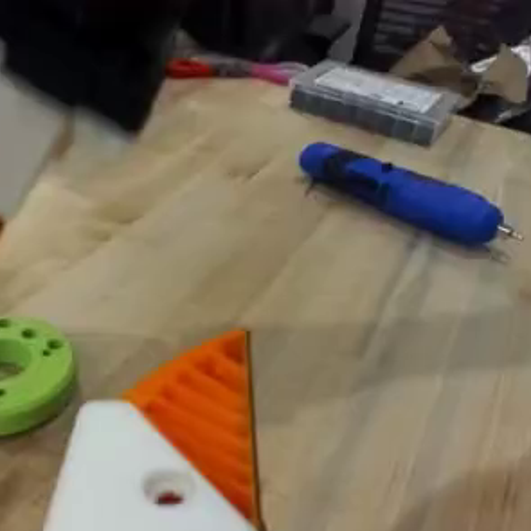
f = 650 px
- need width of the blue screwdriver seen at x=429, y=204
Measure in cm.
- 4.4cm
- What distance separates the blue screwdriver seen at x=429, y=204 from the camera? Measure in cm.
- 59.1cm
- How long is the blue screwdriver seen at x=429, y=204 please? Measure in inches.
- 8.9in
